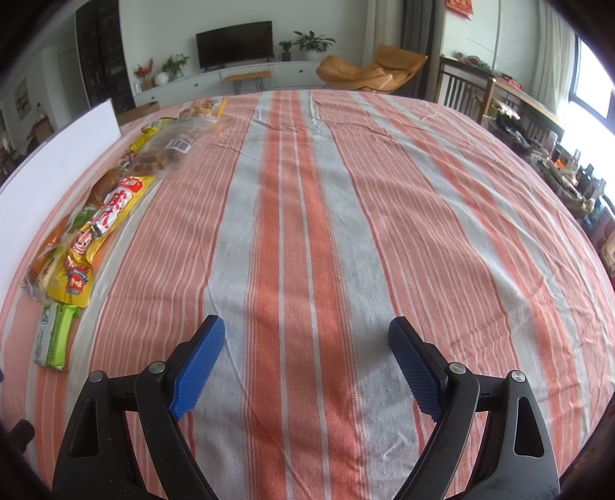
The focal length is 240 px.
How far into the scene is the spot at pixel [288, 323], counting from the camera? Tell me briefly.
=> 0.121 m.
Does the camera see the spot at pixel [138, 287] at a greater distance than the spot at pixel [144, 350]?
=> yes
How far does the spot at pixel [455, 367] sit from the spot at pixel [138, 287]? Tell me briefly.
=> Close to 0.182 m.
Could you figure out which of the spot at pixel [450, 308] and the spot at pixel [233, 408] is farther away? Answer in a sentence.
=> The spot at pixel [450, 308] lies farther out.
